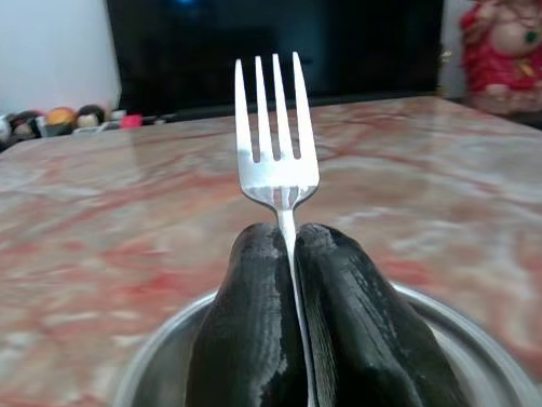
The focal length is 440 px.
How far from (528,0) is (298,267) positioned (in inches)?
65.50

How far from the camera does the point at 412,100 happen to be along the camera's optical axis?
91.5 cm

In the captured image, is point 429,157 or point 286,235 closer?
point 286,235

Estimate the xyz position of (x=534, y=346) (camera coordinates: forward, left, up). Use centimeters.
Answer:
(26.2, -15.4, -8.3)

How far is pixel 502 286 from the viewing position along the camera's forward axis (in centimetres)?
31.6

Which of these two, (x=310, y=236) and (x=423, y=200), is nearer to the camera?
(x=310, y=236)

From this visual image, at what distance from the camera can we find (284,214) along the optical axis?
0.116 m

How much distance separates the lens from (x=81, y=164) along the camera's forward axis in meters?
0.676

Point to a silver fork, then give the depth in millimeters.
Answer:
(279, 174), 126 millimeters

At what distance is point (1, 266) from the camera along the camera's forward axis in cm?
39.0

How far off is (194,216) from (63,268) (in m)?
0.141

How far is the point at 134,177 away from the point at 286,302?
0.561 m

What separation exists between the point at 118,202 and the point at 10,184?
223 millimetres

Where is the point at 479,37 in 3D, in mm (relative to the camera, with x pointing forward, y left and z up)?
(1414, -658, 526)

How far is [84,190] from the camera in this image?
0.562m

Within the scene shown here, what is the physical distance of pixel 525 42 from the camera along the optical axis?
139.8cm

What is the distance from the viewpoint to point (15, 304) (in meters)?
0.330

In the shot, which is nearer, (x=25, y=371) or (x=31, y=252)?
(x=25, y=371)
